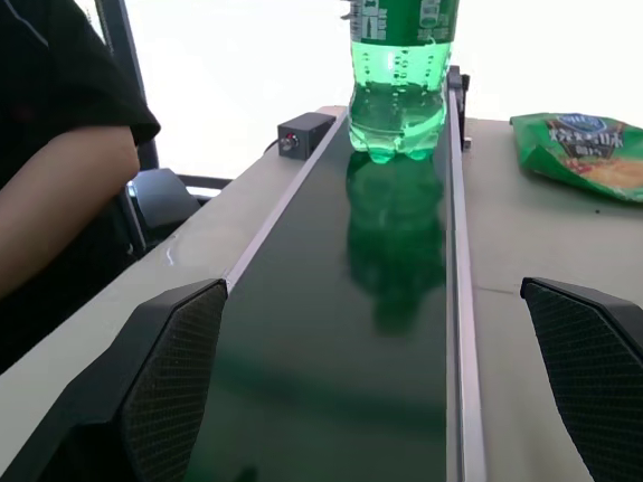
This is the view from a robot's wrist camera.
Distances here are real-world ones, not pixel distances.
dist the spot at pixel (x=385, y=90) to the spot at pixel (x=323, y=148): 0.07 meters
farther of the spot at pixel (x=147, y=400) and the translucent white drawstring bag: translucent white drawstring bag not visible
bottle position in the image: (x=402, y=81)
